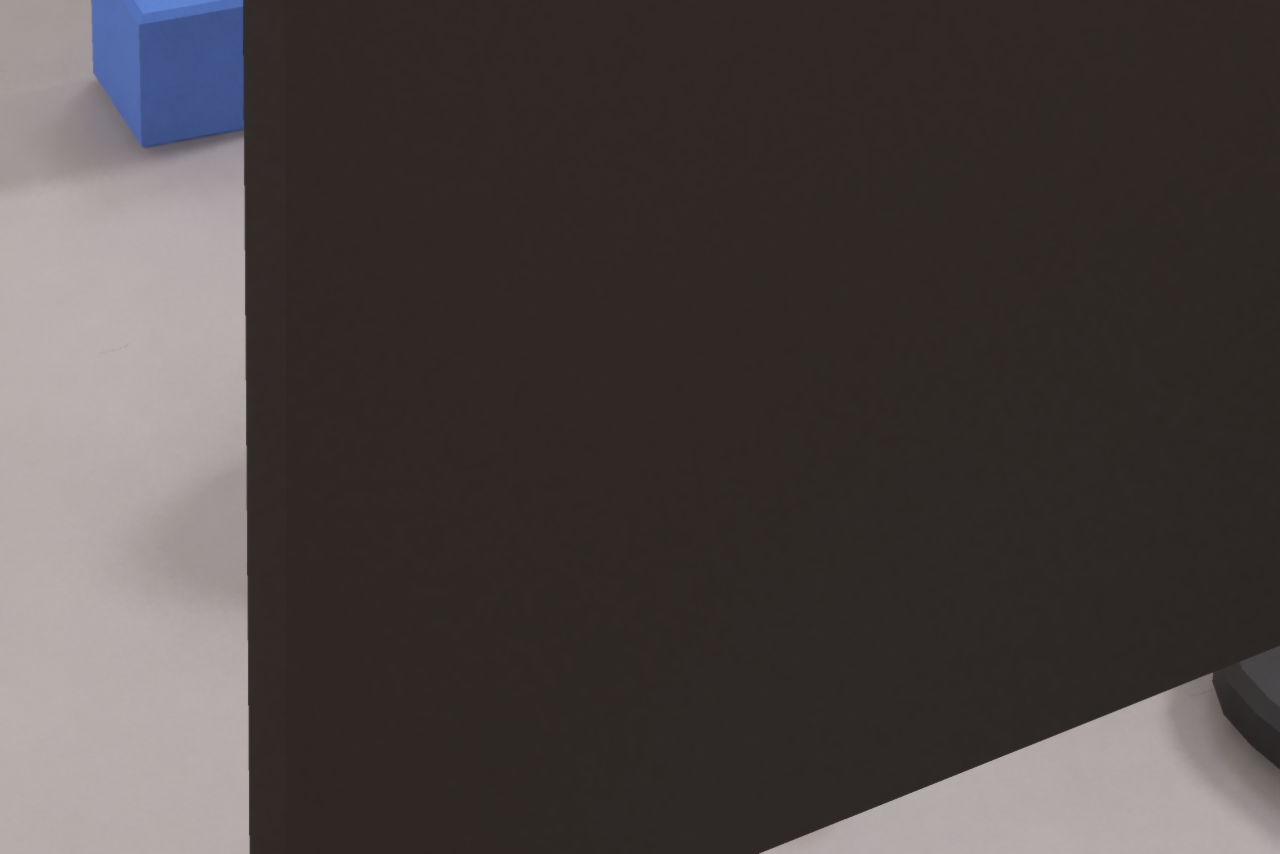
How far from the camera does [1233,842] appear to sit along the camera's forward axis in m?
0.734

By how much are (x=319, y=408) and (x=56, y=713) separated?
0.776ft

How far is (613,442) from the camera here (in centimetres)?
54.9

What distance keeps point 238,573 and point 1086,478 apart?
0.703 feet

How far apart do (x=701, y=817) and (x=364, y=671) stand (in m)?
0.059

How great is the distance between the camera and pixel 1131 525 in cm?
60.6

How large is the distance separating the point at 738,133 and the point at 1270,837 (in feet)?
0.760

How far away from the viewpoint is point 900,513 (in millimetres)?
581

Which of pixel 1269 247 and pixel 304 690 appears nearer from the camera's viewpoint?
pixel 304 690

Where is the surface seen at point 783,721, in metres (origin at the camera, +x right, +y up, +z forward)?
(0.016, -0.033, 0.587)

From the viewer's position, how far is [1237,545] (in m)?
0.619

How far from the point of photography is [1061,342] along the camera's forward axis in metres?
0.582

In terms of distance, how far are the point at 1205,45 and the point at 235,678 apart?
236 mm

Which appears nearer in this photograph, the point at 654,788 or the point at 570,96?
the point at 570,96

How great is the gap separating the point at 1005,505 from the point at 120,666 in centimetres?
20.7

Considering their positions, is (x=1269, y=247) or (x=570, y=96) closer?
(x=570, y=96)

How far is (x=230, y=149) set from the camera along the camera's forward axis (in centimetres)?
87.9

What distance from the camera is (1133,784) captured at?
29.31 inches

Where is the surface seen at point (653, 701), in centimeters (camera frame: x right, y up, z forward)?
(0.1, -3.0, 57.3)

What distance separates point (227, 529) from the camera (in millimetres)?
788

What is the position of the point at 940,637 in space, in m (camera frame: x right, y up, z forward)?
(0.034, -0.024, 0.596)
